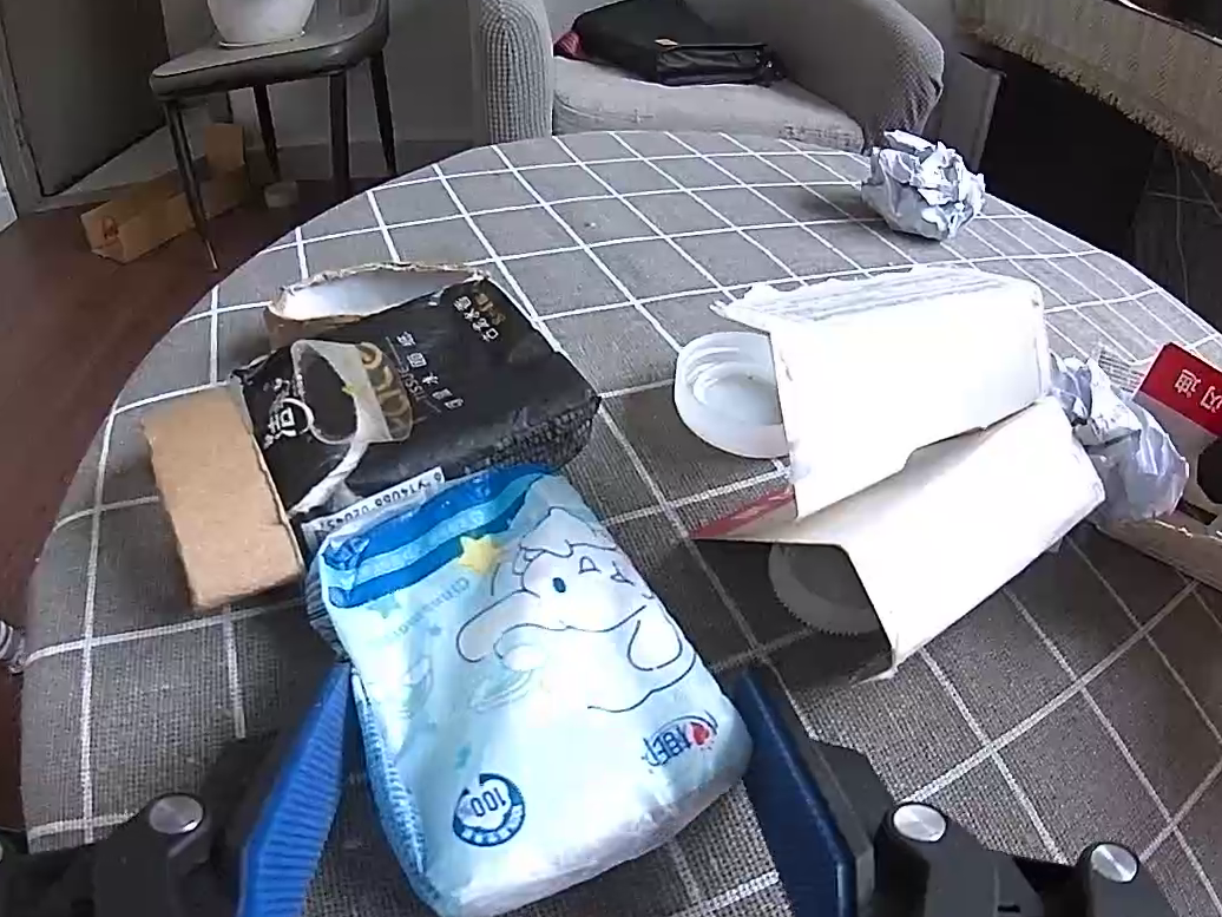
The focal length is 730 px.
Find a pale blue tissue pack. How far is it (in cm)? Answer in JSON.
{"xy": [546, 728], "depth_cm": 10.1}
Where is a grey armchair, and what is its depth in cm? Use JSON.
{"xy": [860, 63], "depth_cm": 91.4}
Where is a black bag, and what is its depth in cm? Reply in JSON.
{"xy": [657, 35], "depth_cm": 105.6}
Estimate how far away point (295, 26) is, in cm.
112.1
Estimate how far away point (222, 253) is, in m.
1.39
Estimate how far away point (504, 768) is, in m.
0.10
